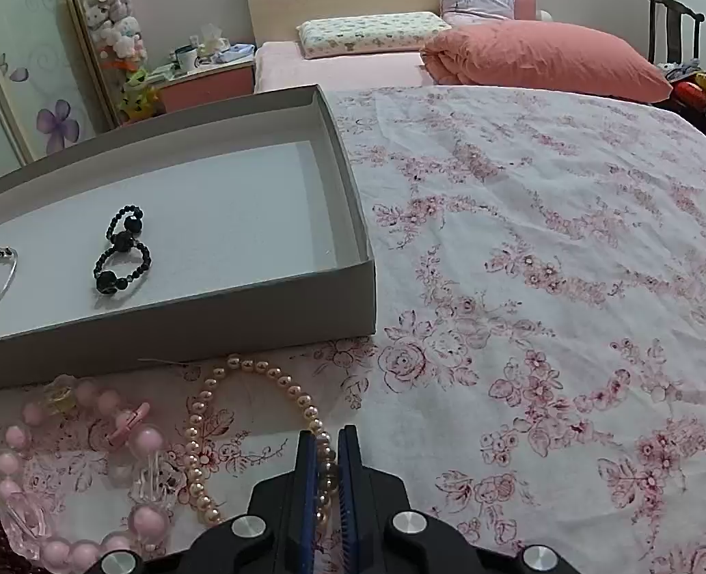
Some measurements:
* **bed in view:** Yep.
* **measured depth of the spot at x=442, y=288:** 17.2 cm.
